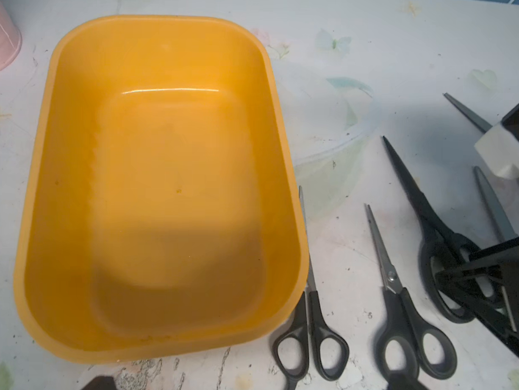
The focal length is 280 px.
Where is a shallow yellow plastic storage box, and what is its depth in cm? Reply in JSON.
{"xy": [63, 165], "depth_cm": 19.4}
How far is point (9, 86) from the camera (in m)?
0.268
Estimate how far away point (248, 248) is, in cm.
23.4
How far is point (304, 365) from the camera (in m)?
0.207
